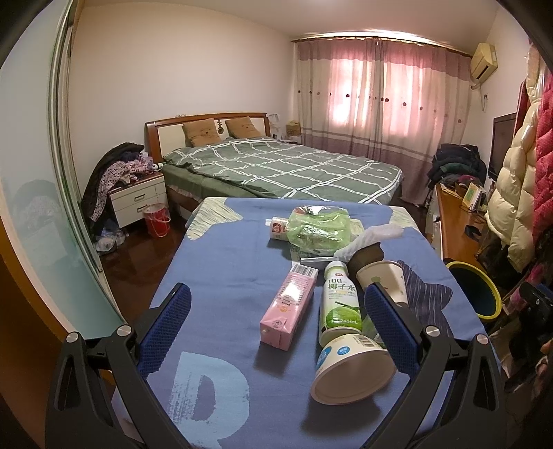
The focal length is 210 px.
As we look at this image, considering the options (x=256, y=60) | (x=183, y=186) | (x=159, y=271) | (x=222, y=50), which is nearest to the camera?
(x=159, y=271)

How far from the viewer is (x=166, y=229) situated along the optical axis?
1.813 metres

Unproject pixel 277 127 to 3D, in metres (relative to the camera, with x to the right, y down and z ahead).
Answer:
(0.046, -1.726, 3.374)

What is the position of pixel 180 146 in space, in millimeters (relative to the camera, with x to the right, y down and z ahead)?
(-1079, -937, 2154)

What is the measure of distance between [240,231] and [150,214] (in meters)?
1.605

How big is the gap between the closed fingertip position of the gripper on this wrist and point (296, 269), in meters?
0.187

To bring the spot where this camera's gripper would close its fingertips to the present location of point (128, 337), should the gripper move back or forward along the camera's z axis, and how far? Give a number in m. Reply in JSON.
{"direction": "back", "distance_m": 0.073}

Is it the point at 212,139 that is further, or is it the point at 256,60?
the point at 256,60

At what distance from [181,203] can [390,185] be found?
180.6 cm

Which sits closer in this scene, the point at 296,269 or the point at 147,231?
the point at 296,269

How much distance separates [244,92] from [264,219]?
2.885 meters

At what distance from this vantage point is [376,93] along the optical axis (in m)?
2.416

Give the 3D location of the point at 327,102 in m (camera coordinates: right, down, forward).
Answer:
(0.875, -2.049, 2.969)

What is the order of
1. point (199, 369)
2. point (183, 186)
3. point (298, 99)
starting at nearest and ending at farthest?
1. point (199, 369)
2. point (183, 186)
3. point (298, 99)

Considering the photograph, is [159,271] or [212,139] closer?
[159,271]

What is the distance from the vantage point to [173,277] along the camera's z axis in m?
0.351

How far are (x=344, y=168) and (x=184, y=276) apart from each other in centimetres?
182.0

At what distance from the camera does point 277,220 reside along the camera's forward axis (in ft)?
1.479

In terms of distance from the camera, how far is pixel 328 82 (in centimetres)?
280.3

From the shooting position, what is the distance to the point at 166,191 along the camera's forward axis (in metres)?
1.921

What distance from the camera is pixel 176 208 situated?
1.946m

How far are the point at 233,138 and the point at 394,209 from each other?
8.042 ft

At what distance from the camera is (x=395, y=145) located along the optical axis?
2.590 metres

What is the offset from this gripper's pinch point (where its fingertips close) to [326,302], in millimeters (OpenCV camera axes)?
(69, 63, 131)

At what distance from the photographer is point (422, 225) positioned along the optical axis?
6.923 feet

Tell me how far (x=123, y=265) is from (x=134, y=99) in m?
1.707

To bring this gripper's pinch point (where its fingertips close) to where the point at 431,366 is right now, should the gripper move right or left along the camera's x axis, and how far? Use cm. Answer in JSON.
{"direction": "right", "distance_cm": 5.1}
